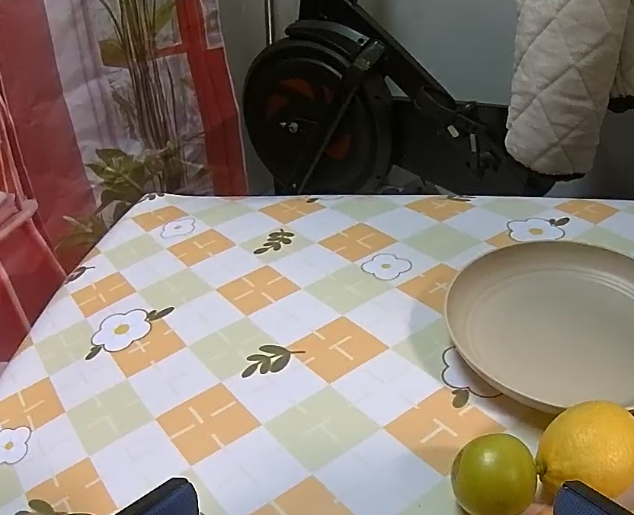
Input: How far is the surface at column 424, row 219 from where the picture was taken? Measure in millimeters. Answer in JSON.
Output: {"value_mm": 578}
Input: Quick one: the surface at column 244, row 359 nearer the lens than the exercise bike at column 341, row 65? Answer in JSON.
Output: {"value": true}
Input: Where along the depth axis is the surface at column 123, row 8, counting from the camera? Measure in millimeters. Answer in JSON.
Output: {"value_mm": 961}
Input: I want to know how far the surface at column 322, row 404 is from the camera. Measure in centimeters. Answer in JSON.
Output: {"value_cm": 37.8}
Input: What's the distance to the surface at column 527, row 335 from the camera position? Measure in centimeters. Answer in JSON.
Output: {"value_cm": 40.0}
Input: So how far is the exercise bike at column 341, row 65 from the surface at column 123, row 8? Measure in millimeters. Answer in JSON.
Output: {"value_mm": 541}
